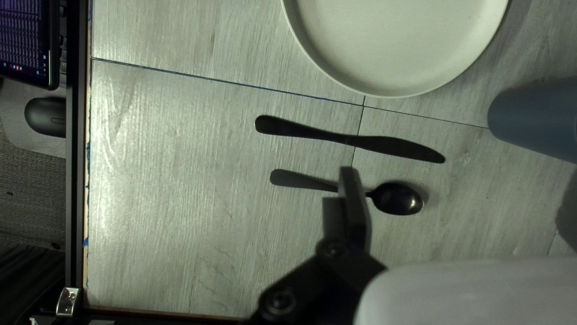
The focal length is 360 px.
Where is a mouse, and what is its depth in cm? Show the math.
Location: (45, 117)
Edges: (45, 97), (45, 134)
Apparent size = 134 - 97 = 37 px
Physical size ≈ 8.7 cm
Depth = focal length · physical size / apparent size = 360 · 8.7 / 37 = 84.6 cm
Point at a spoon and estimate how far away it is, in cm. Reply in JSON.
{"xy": [398, 198], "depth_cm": 45.7}
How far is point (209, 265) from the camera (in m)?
0.459
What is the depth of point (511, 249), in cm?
49.7
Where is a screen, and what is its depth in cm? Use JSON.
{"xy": [27, 43], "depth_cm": 36.5}
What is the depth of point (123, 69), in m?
0.389
